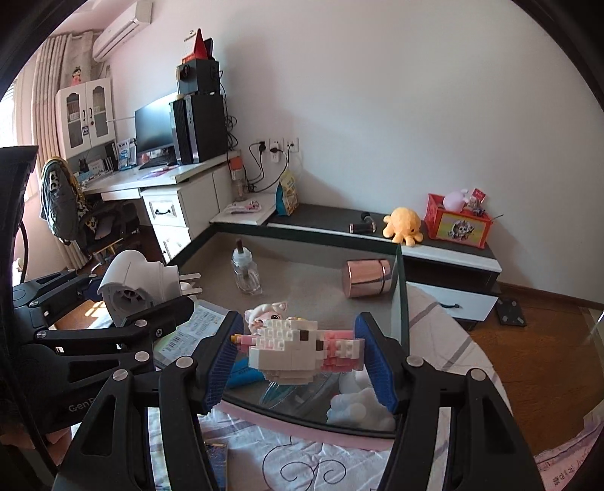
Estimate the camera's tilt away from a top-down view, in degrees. 57
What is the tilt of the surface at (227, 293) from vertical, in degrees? 90
